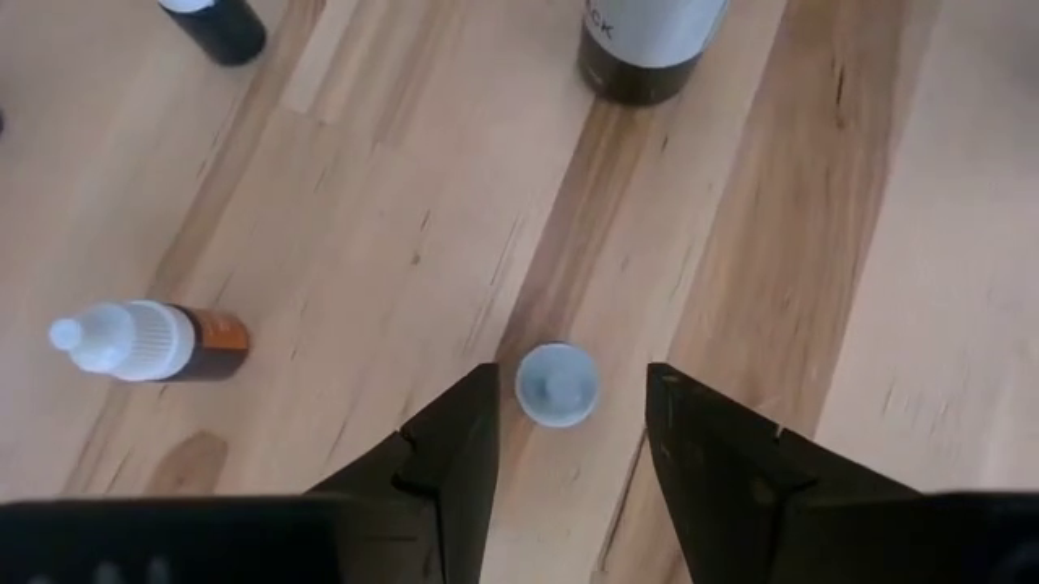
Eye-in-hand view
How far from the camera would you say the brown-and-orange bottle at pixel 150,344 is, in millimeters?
About 112 mm from the camera.
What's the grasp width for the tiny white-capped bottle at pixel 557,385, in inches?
Best guess: 0.7 in.
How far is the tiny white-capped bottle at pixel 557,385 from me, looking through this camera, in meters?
Maybe 0.102 m.
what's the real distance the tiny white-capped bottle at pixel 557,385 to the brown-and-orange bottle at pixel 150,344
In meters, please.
They're about 0.087 m apart.
